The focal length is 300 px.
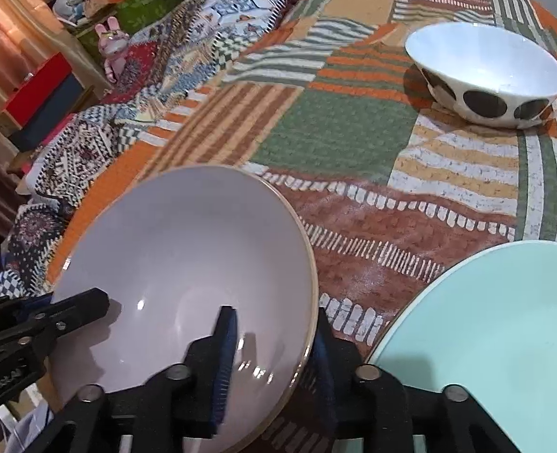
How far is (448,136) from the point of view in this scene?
178 millimetres

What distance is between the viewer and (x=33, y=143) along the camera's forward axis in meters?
0.615

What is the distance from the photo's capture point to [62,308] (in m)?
0.126

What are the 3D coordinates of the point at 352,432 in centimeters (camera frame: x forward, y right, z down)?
(6.2, 2.0, 5.3)

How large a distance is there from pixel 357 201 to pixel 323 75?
0.165 m

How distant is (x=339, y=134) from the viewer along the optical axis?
0.700 ft

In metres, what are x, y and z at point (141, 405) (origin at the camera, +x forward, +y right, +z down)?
(0.059, -0.035, 0.045)

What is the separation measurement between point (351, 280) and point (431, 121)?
5.70 inches

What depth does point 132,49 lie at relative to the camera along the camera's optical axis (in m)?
0.653

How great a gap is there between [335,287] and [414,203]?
0.068 metres

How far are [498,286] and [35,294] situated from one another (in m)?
0.601

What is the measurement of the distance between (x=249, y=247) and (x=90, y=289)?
0.100 m

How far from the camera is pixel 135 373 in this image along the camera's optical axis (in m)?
0.143

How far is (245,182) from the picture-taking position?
0.150 m

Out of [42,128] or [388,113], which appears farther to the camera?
[42,128]

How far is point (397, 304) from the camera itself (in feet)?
0.445

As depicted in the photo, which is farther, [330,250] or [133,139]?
[133,139]

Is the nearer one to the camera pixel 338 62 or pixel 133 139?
pixel 338 62

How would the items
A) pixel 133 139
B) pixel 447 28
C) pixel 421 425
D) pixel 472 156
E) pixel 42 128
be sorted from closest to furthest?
1. pixel 421 425
2. pixel 472 156
3. pixel 447 28
4. pixel 133 139
5. pixel 42 128

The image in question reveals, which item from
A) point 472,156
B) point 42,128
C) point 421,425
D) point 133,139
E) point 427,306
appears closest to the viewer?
point 421,425

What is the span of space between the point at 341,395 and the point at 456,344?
0.216ft

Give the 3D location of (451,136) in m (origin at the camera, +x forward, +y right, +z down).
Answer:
(0.178, 0.122, -0.066)

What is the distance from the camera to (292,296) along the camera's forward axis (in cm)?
12.1
